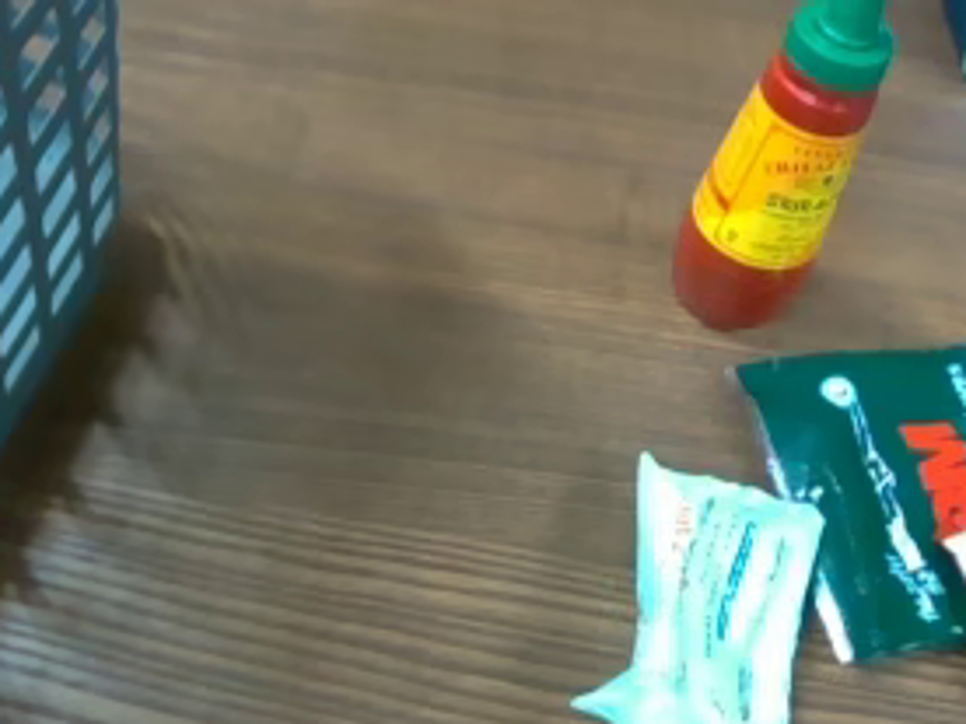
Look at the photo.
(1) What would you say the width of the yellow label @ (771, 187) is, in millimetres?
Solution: I'd put it at 52 millimetres.
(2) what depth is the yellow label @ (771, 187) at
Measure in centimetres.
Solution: Somewhere near 46.2 centimetres.
